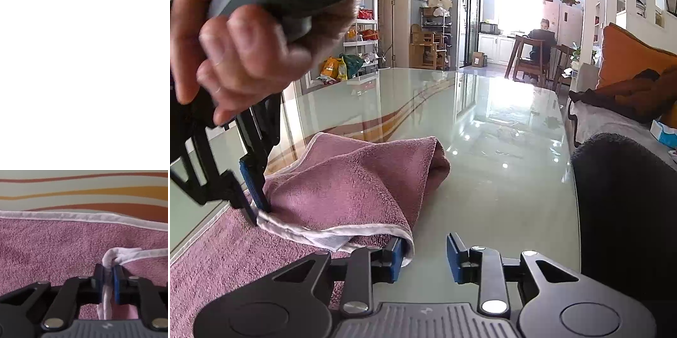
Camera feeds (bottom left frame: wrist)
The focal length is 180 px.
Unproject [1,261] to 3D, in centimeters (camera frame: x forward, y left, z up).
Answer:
(16.2, 7.8, -0.9)

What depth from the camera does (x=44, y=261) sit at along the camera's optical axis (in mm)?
160

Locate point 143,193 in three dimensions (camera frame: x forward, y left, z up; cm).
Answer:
(15.8, -5.5, 5.6)

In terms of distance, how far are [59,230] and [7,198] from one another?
0.07 metres

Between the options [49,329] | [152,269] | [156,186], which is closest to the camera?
[49,329]

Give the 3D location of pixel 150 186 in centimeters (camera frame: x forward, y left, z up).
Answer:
(15.7, -6.2, 6.3)

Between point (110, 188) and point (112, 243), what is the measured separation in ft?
0.17

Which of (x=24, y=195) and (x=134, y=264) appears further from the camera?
(x=24, y=195)

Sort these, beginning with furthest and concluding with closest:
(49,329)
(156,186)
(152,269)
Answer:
(156,186)
(152,269)
(49,329)

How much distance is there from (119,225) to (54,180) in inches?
2.95

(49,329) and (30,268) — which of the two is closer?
(49,329)

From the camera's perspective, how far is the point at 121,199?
16.0cm

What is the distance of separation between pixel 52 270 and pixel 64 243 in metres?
0.03

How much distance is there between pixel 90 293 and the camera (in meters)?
0.10

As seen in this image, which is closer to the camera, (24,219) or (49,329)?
(49,329)

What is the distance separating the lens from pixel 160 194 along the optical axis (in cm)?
15.7

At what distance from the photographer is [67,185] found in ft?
0.54

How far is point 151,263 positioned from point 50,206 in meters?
0.10

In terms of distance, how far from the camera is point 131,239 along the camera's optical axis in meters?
0.15

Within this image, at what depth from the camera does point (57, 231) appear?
15.9 centimetres

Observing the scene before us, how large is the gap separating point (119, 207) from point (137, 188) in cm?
2.6

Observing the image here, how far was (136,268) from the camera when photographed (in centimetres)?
13.5

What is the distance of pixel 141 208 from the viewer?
0.16 metres
